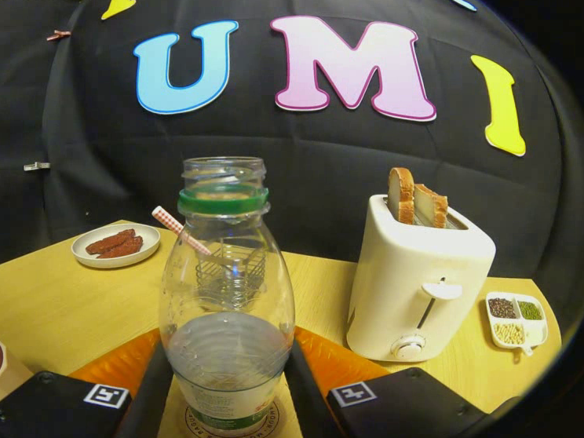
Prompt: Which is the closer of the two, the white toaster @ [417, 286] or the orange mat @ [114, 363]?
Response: The white toaster @ [417, 286] and the orange mat @ [114, 363] differ in depth, and the closer of them is the orange mat.

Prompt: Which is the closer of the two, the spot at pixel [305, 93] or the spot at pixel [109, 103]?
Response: The spot at pixel [305, 93] and the spot at pixel [109, 103] differ in depth, and the closer of them is the spot at pixel [305, 93].

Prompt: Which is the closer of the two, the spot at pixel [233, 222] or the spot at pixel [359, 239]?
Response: The spot at pixel [233, 222] and the spot at pixel [359, 239] differ in depth, and the closer of them is the spot at pixel [233, 222].

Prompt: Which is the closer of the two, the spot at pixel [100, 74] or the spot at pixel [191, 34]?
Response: The spot at pixel [100, 74] and the spot at pixel [191, 34] differ in depth, and the closer of them is the spot at pixel [191, 34].

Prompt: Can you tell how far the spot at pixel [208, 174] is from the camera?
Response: The picture puts the spot at pixel [208, 174] at a depth of 0.086 m.

